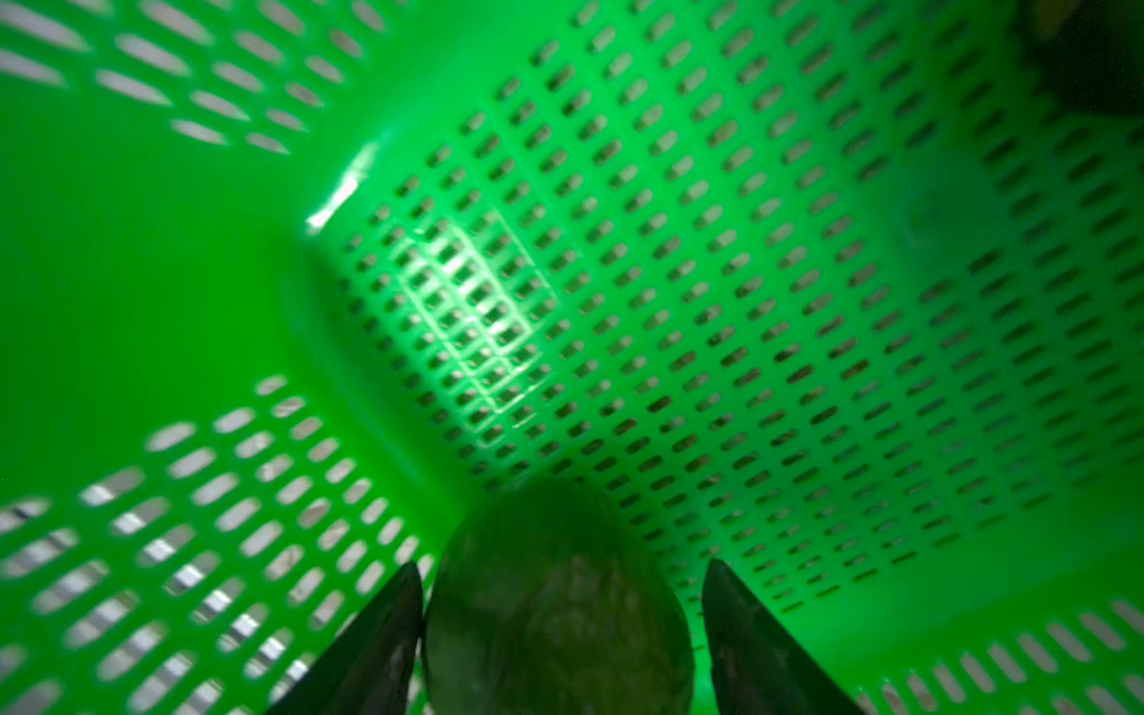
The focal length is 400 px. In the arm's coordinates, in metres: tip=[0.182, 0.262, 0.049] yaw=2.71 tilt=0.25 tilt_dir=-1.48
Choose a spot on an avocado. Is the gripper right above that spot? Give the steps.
Avocado: at (556, 625)
Going straight down, the gripper lands at: (566, 583)
Offset right in the image ≈ 0.001 m
Offset up in the image ≈ 0.006 m (measured parallel to the ground, though from here the point appears below the landing spot)
Image right, in the arm's axes = (cos(yaw), sin(yaw)) = (cos(2.71), sin(2.71)) = (-0.908, 0.418)
Image up, in the arm's axes = (-sin(yaw), cos(yaw)) = (-0.418, -0.908)
Move = offset right * image right + offset up * image up = 0.001 * (-0.908, 0.418) + 0.006 * (-0.418, -0.908) = (-0.003, -0.005) m
New position = tip + move = (0.182, 0.262) + (-0.003, -0.005) = (0.179, 0.257) m
Length of the move = sqrt((-0.003)^2 + (-0.005)^2) = 0.006 m
Lined up (within 0.02 m)? 0.006 < 0.02, so yes
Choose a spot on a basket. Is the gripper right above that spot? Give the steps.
Basket: at (743, 309)
Going straight down, the gripper lands at: (566, 583)
Offset right in the image ≈ 0.047 m
Offset up in the image ≈ 0.057 m
Image right, in the arm's axes = (cos(yaw), sin(yaw)) = (cos(2.71), sin(2.71)) = (-0.908, 0.418)
Image up, in the arm's axes = (-sin(yaw), cos(yaw)) = (-0.418, -0.908)
Move = offset right * image right + offset up * image up = 0.047 * (-0.908, 0.418) + 0.057 * (-0.418, -0.908) = (-0.067, -0.032) m
New position = tip + move = (0.182, 0.262) + (-0.067, -0.032) = (0.115, 0.230) m
Length of the move = sqrt((-0.067)^2 + (-0.032)^2) = 0.074 m
Lined up (within 0.02 m)? 0.074 >= 0.02, so no
